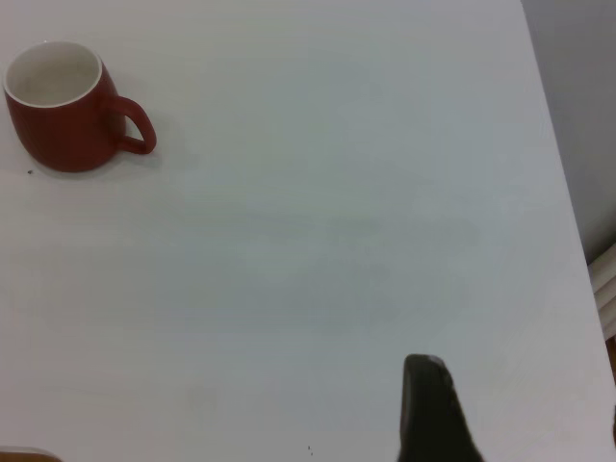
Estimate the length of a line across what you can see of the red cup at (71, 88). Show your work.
Physical size ≈ 11.1 cm
Opposite edges: (58, 41), (95, 168)
Size in the image = √((95 - 58)² + (168 - 41)²) = 132 px
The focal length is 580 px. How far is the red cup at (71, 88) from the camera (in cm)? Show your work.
Depth = focal length × physical size / size in the image = 580 × 11.1 / 132 = 48.8 cm
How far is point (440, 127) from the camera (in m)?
0.606
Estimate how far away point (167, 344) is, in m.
0.472
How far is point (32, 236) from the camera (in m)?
0.511
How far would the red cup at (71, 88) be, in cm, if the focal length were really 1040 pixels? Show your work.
Depth = focal length × physical size / size in the image = 1040 × 11.1 / 132 = 87.5 cm
